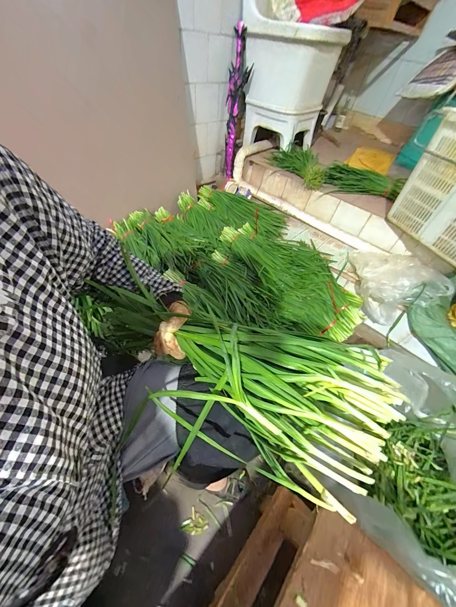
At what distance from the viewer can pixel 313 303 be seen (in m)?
0.874

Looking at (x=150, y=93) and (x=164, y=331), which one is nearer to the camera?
(x=164, y=331)

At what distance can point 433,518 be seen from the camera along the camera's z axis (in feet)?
1.624

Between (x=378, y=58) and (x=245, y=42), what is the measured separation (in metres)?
0.856

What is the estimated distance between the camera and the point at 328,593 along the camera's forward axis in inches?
11.23

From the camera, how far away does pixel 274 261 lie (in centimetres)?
98.4

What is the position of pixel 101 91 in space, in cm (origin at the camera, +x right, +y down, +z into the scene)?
(-62.6, -105.2, 113.3)

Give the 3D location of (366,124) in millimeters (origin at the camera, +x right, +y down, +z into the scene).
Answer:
(1027, -1326, 1698)

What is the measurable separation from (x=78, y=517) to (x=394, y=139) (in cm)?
237.5

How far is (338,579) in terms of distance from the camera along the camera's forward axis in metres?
0.294

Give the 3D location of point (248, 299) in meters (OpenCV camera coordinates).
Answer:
(0.071, -0.013, 0.800)

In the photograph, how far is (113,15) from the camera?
36.11 inches

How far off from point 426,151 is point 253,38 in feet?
3.565

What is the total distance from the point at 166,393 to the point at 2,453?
0.531 ft

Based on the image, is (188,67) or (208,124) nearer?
(188,67)

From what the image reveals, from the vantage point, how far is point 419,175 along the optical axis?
80.5 cm

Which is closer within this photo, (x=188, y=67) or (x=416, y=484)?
(x=416, y=484)

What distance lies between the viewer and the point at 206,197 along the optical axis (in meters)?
1.284

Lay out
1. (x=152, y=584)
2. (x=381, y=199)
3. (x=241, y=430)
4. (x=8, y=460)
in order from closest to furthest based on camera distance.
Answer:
(x=8, y=460) < (x=241, y=430) < (x=152, y=584) < (x=381, y=199)

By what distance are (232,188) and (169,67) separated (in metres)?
0.596

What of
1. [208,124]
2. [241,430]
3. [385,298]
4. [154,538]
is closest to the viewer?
[241,430]

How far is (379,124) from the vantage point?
1617 millimetres

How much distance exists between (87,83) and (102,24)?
244 mm
